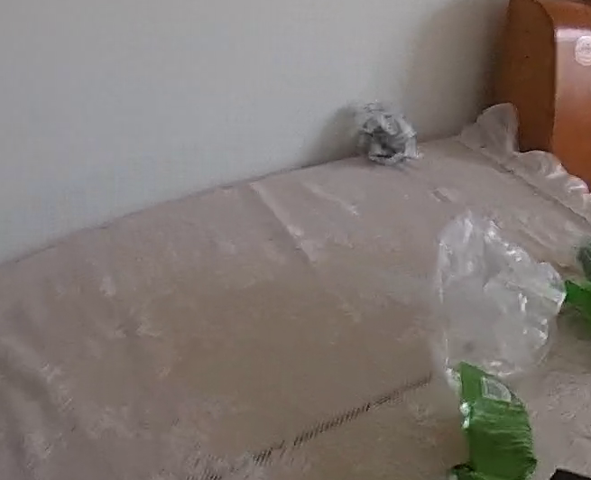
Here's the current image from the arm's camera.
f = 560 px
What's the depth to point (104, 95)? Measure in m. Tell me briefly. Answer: Along the camera's viewing axis, point (104, 95) is 0.457 m out.
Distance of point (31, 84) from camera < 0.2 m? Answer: no
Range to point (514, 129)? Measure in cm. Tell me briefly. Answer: In camera coordinates, point (514, 129) has a depth of 60.4 cm.
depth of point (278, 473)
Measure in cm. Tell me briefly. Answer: The camera is separated from point (278, 473) by 27.4 cm.
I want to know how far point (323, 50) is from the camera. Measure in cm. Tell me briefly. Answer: From the lens, point (323, 50) is about 53.8 cm away.
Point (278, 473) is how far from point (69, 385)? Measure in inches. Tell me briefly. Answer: The real-world distance between point (69, 385) and point (278, 473) is approximately 6.0 in.
